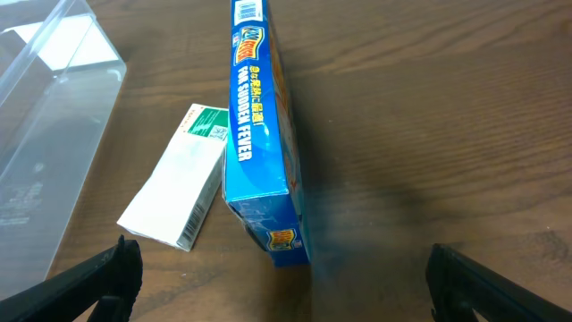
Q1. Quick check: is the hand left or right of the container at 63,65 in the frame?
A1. right

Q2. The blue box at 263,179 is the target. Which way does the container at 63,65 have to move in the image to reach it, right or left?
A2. right

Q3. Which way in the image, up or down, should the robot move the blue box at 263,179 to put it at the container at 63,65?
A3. up

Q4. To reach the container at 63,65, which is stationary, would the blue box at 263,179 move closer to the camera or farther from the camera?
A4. farther

